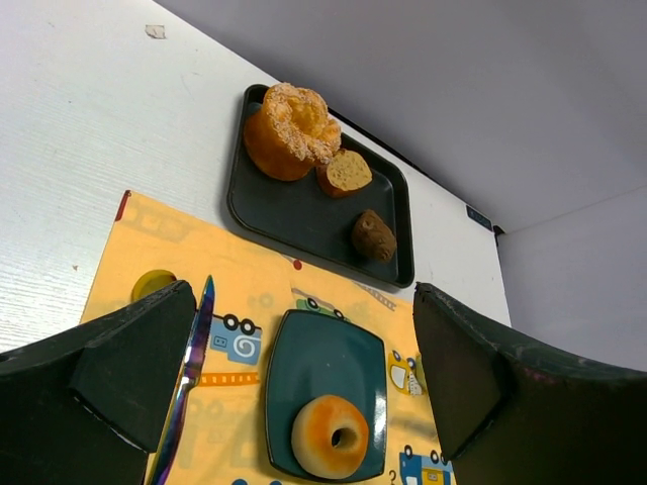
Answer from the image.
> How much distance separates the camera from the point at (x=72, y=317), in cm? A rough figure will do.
35 cm
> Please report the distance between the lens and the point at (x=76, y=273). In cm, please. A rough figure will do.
36 cm
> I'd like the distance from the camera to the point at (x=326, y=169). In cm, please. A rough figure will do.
60 cm
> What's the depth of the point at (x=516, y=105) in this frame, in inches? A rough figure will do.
27 in
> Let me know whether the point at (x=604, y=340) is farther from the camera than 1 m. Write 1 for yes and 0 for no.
0
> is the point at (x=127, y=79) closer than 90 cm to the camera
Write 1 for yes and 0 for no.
1
